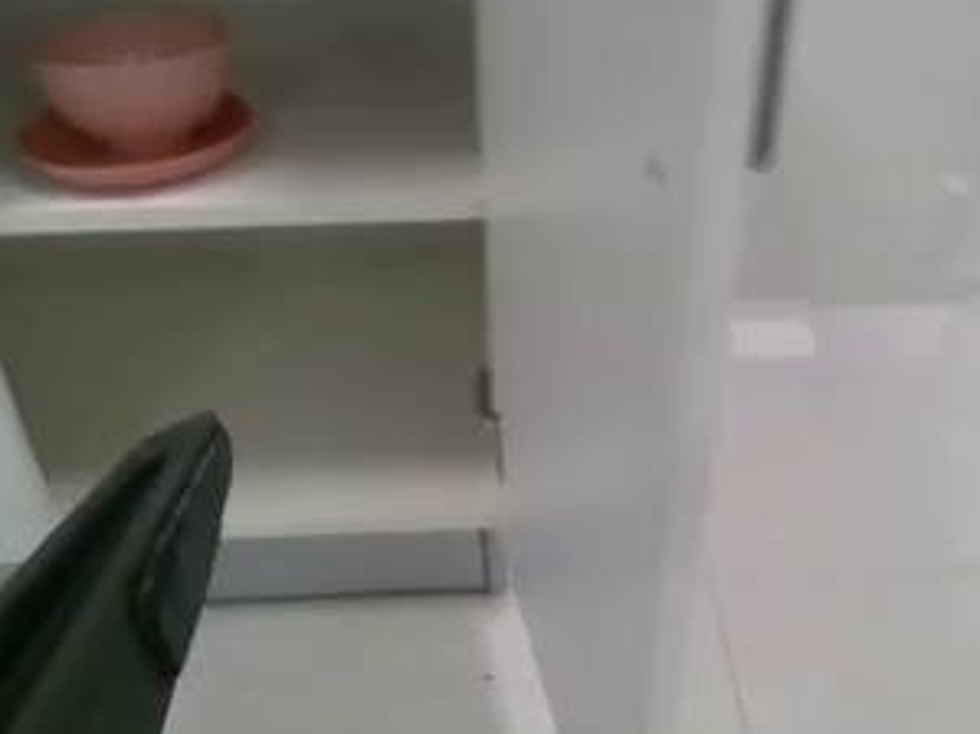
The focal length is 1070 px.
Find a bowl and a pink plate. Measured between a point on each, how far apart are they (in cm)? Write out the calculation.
Bowl: at (119, 93), depth ≈ 74.4 cm
Pink plate: at (60, 149), depth ≈ 77.6 cm
Difference across the image ≈ 6.4 cm
Depth difference = 77.6 − 74.4 = 3.2 cm
Distance = √(difference across the image² + depth difference²) = √(6.4² + 3.2²) = 7.2 cm
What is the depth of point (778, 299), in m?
1.418
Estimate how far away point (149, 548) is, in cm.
9.8
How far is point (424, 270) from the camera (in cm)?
115.2
